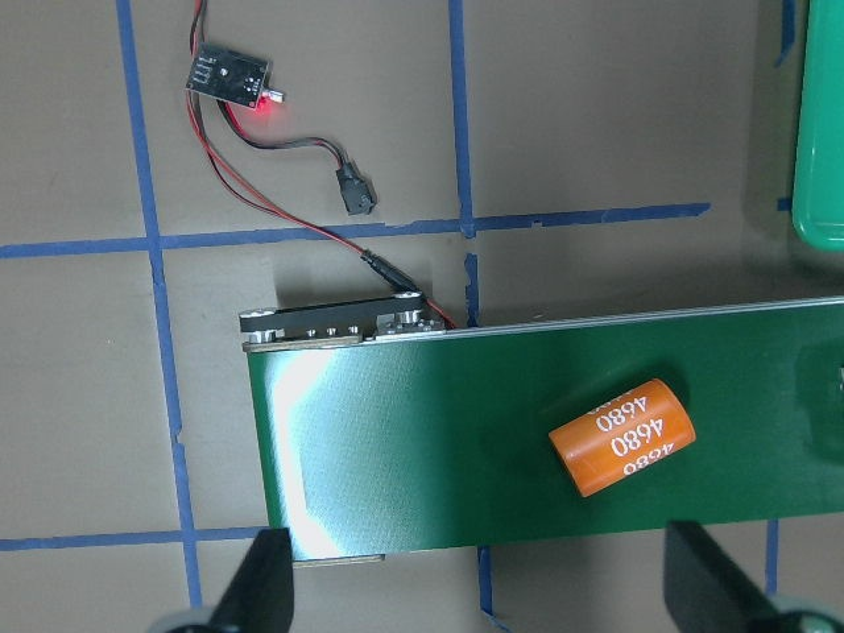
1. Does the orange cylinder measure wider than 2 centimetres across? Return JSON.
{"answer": true}
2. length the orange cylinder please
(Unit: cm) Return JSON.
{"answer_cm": 8.5}
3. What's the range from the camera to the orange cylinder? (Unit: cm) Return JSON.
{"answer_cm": 40.0}
